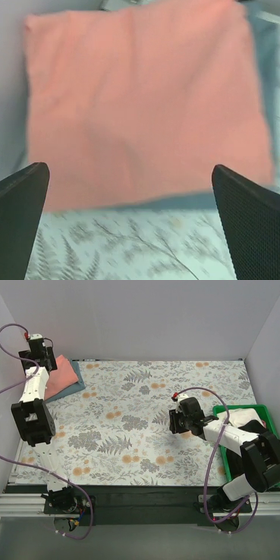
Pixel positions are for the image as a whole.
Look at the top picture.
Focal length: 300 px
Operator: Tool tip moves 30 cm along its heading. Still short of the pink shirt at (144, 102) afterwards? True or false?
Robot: False.
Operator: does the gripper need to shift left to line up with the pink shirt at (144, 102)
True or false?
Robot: False.
